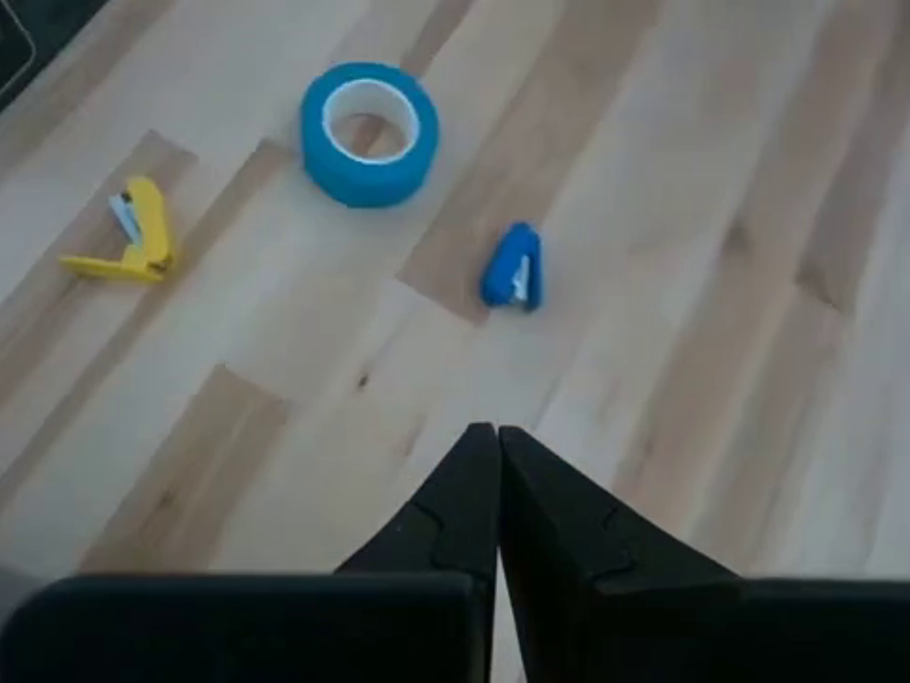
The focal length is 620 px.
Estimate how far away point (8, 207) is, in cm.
26.3
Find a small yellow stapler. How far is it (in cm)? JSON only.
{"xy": [148, 255], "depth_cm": 25.4}
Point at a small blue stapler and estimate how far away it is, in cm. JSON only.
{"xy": [510, 285], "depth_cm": 27.9}
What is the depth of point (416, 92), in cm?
28.3
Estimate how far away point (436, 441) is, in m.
0.275
